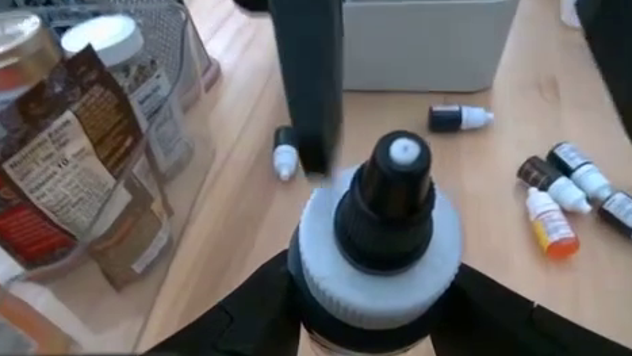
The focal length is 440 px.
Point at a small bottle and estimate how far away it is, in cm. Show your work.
Pixel: (550, 224)
Edge pixels: (533, 230), (563, 214)
Span in pixels = √((563 − 533)² + (230 − 214)²) = 34 px
Actual span ≈ 1.9 cm
Distance from the camera = focal length × actual span ÷ span in pixels = 440 × 1.9 ÷ 34 = 24.6 cm
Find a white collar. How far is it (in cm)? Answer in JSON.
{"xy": [321, 268], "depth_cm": 7.9}
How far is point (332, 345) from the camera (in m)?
0.088
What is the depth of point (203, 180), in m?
0.325
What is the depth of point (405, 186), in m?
0.066
